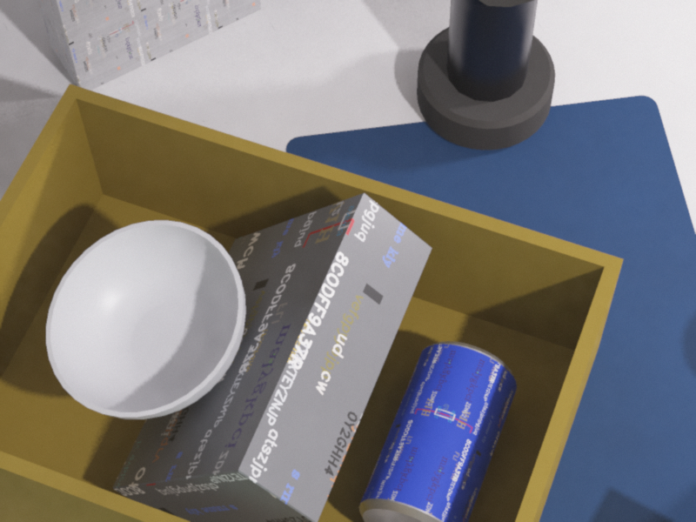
Of the spot at pixel 498,284 and the box at 286,371, the more remote from the camera is the spot at pixel 498,284.
The segment joining the box at 286,371 and the spot at pixel 368,173 has a length of twenty-eight centimetres.
The distance of the spot at pixel 67,319 from the can at 441,437 is about twenty-four centimetres.
The bowl at 146,320 appears at a camera distance of ninety-seven centimetres.
The can at 441,437 sits ninety-four centimetres from the camera.
The image puts the spot at pixel 203,491 at a depth of eighty-nine centimetres.
The nearer to the camera, of the spot at pixel 445,206 and the spot at pixel 368,173, is the spot at pixel 445,206.
The spot at pixel 375,319 has a depth from the camera of ninety-two centimetres.
